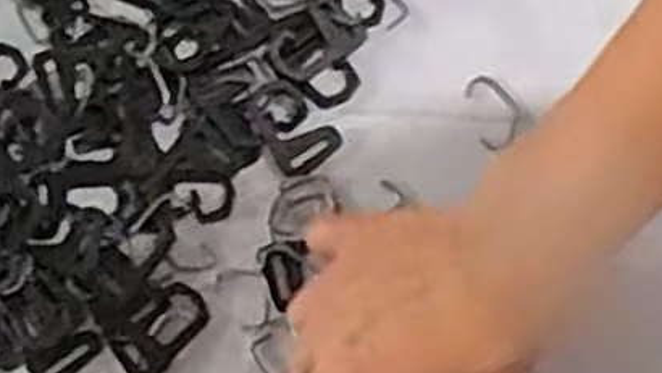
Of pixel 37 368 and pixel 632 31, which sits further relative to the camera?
pixel 37 368

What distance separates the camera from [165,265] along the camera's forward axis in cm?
47.5

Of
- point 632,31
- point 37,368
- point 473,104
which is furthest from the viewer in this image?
point 473,104

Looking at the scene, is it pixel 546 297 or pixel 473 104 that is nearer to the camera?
pixel 546 297

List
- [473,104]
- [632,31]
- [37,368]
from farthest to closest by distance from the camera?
1. [473,104]
2. [37,368]
3. [632,31]

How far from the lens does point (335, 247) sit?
0.407 metres

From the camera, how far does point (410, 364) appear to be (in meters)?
0.356

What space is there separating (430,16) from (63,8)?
6.55 inches

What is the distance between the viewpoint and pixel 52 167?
0.493 m

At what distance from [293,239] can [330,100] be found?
68mm

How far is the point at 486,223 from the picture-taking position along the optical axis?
348 mm

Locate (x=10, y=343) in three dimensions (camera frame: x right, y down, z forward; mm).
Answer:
(-129, 63, 459)

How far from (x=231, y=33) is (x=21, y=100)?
3.82 inches

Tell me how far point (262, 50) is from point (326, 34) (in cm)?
3.0

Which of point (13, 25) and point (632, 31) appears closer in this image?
point (632, 31)

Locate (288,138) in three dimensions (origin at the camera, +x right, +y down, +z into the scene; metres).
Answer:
(-0.018, -0.021, 0.498)

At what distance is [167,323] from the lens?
462mm

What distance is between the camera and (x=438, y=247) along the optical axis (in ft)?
1.167

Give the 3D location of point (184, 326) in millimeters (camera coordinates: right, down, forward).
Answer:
(-59, 57, 461)

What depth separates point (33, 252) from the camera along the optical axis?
18.60 inches

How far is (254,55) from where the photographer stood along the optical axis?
0.513 metres

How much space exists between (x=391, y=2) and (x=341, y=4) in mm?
23

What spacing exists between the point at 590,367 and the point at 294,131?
16.0 centimetres
